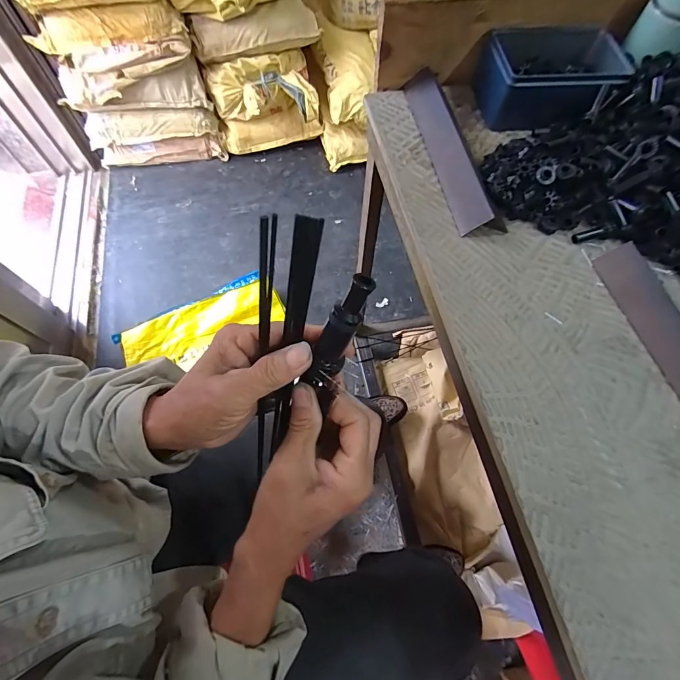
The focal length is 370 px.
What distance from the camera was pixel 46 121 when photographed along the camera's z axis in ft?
4.817

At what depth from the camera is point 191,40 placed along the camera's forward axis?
1274 millimetres

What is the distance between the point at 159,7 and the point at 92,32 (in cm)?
24.1

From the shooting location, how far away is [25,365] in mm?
285

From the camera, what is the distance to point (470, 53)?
453 millimetres

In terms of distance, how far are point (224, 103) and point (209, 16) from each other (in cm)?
25.5

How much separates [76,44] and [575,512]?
1.782 metres

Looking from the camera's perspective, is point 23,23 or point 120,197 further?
point 120,197

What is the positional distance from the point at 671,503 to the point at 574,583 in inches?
3.99

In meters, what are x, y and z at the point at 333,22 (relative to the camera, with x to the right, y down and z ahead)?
(-0.024, -1.237, 1.440)

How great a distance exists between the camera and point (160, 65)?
1.233 meters

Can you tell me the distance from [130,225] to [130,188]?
0.223 metres

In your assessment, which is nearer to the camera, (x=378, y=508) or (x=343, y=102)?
(x=378, y=508)

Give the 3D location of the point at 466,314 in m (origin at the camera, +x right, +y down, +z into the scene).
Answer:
(0.114, -0.023, 0.334)

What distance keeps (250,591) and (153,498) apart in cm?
22.2

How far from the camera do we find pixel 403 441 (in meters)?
0.967

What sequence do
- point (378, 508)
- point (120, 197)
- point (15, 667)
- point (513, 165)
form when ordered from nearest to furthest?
1. point (15, 667)
2. point (513, 165)
3. point (378, 508)
4. point (120, 197)

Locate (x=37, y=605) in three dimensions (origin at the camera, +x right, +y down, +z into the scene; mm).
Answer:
(-162, 142, 197)

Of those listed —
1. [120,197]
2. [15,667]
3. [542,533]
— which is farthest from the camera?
[120,197]

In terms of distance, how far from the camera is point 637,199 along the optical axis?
0.374m

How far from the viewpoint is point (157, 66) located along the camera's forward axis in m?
1.229

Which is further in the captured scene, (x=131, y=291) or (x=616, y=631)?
(x=131, y=291)

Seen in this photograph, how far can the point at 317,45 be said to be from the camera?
1.459 m
